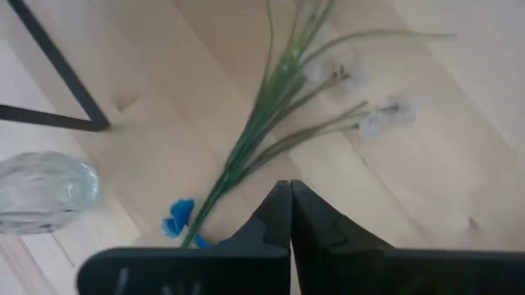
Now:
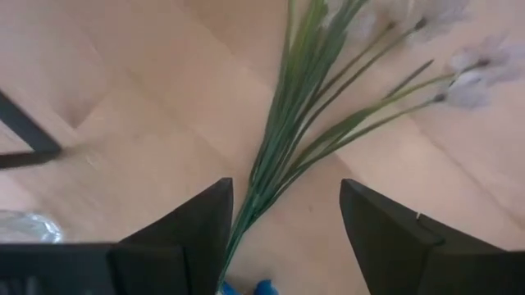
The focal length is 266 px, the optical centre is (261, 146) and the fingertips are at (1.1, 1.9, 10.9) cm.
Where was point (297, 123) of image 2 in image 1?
[264, 131]
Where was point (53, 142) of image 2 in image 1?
[104, 118]
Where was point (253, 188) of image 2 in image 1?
[226, 168]
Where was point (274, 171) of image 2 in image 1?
[243, 159]
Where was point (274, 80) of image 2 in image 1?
[253, 101]
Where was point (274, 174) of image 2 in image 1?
[242, 161]
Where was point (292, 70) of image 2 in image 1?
[266, 95]
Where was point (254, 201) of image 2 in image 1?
[226, 178]
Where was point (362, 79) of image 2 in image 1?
[314, 107]
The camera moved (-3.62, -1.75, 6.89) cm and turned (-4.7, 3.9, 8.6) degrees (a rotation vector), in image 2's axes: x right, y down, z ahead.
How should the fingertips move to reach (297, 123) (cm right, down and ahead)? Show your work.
Same point in image 1: (264, 131)
Lens distortion: small
Corrected for the turn = (264, 131) rotated by (4.7, -3.9, -8.6) degrees = (242, 110)
Disparity in x = 242 − 297 = -55 px
Pixels from centre = 242 − 261 = -19 px
Depth = (focal length × move right − pixels from centre × move ahead) ÷ disparity = (266 × (-3.62) − (-19) × 6.89) ÷ (-55) = (-962.92 − (-130.91)) ÷ (-55) = -832.01 ÷ (-55) = 15.1 cm
Right of the camera = (x − centre x) × depth ÷ focal length = (297 − 261) × 15.1 ÷ 266 = 2.0 cm
Down from the camera = (y − centre y) × depth ÷ focal length = (123 − 146) × 15.1 ÷ 266 = -1.3 cm
Offset = (right, down, depth) − fingertips = (2.0, -1.3, 15.1) − (1.1, 1.9, 10.9) = (0.9, -3.2, 4.2) cm
Between the fingers? no
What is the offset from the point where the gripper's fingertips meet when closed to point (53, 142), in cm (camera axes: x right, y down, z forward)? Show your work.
Same point in image 1: (104, 118)
Lens distortion: small
Corrected for the turn = (104, 118) rotated by (4.7, -3.9, -8.6) degrees = (73, 121)
Disparity in y = 121 − 142 = -21 px
Pixels from centre = 121 − 146 = -25 px
Depth = (focal length × move down − pixels from centre × move ahead) ÷ disparity = (266 × (-1.75) − (-25) × 6.89) ÷ (-21) = (-465.5 − (-172.25)) ÷ (-21) = -293.25 ÷ (-21) = 14.0 cm
Right of the camera ≈ -11.1 cm
Down from the camera ≈ -0.2 cm
Offset = (right, down, depth) − fingertips = (-11.1, -0.2, 14.0) − (1.1, 1.9, 10.9) = (-12.2, -2.1, 3.1) cm
Between the fingers? no
